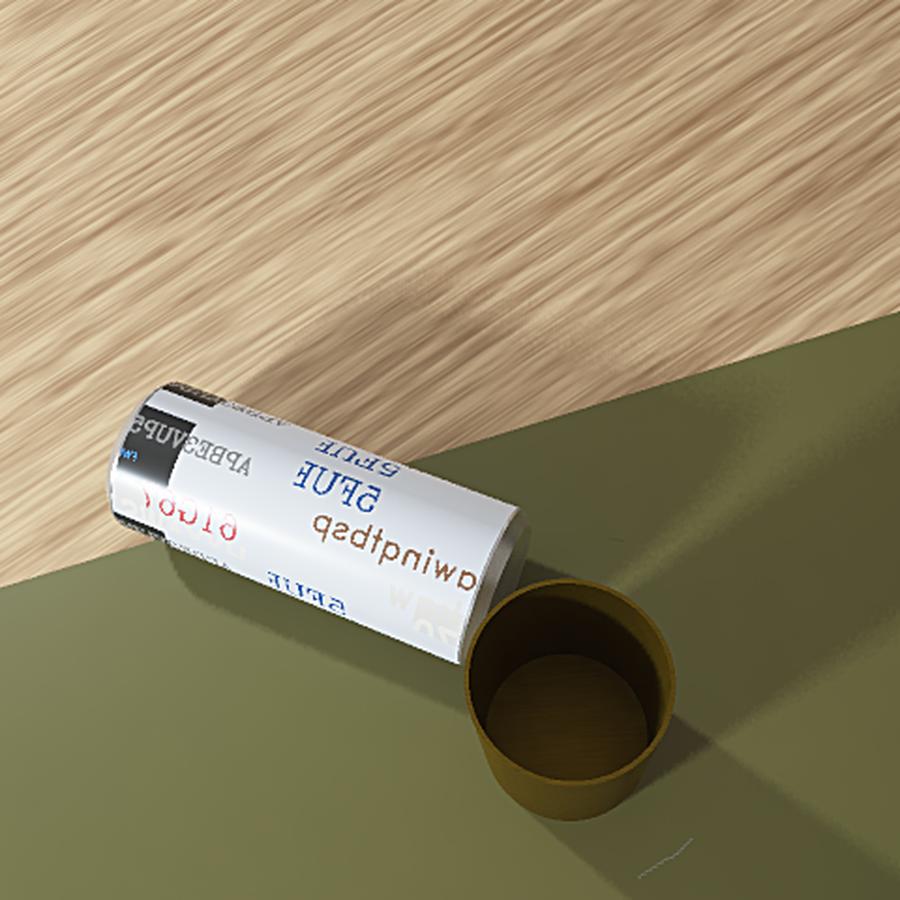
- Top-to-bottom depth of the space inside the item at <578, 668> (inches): 3.1 in
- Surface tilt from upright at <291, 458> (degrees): 69°
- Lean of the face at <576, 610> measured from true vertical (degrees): 1°
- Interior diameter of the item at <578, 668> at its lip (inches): 2.1 in
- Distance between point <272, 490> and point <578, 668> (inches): 4.5 in
